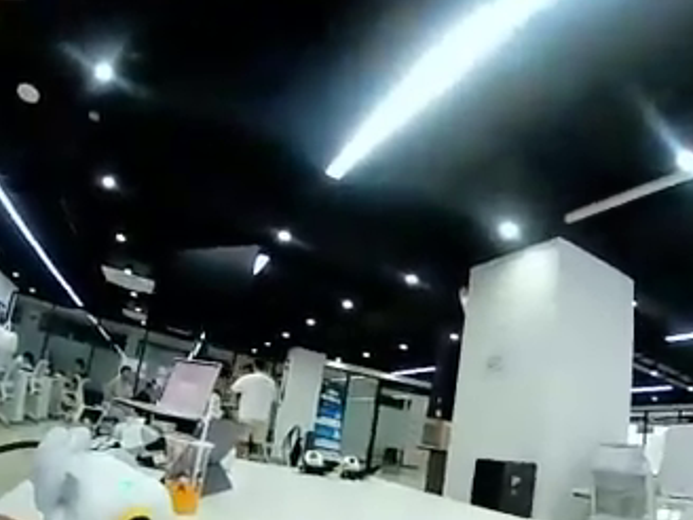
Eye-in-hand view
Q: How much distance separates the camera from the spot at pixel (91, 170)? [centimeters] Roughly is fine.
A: Depth: 378 cm.
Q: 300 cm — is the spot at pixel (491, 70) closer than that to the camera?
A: Yes.
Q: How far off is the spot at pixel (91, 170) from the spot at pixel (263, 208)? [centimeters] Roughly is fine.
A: Roughly 181 cm in a straight line.
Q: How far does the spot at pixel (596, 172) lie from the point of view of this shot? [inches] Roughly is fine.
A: Approximately 99 in.
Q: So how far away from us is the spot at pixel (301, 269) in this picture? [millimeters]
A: 4844 mm, roughly.
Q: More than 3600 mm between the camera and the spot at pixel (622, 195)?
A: No.
